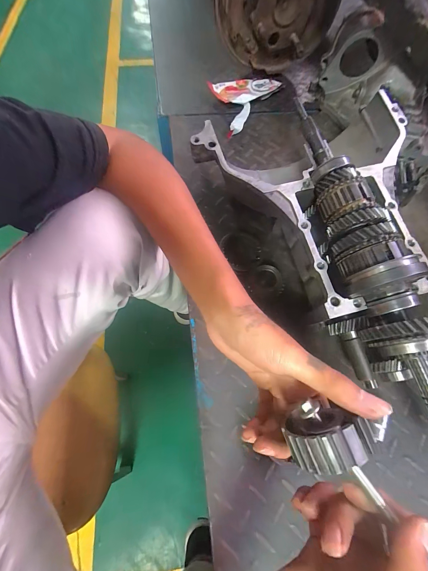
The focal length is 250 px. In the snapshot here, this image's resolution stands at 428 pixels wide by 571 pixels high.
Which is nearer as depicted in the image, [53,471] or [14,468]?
[14,468]

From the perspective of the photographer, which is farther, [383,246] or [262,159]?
[262,159]

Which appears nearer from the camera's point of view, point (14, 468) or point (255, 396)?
point (255, 396)

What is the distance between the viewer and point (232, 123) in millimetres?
520

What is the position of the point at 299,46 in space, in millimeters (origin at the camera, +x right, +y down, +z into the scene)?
(195, -541, 574)

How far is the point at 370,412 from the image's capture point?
15.9 cm

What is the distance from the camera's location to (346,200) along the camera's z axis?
0.29m

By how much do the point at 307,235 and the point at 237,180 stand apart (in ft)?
0.38

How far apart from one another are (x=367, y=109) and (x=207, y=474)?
552 mm

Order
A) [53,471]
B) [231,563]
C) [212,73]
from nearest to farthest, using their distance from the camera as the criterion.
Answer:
[231,563] < [53,471] < [212,73]

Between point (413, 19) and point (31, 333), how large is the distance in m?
0.74

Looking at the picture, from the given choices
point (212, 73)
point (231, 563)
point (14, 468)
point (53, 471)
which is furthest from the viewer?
point (212, 73)

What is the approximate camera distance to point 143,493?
31.32 inches

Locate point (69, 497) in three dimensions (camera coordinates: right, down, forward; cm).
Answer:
(-27.2, 39.8, 47.8)

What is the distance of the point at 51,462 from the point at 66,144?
571 mm

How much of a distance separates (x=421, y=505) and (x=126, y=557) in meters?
0.85

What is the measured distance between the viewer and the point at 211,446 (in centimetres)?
29.5

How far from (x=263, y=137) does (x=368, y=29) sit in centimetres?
24.0

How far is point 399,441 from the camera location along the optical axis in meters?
0.31

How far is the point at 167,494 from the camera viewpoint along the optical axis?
2.612ft

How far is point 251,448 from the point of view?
29.8 centimetres

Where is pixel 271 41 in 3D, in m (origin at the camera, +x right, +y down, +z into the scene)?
(0.128, -0.540, 0.562)

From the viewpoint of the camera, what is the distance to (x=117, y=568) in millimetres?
720
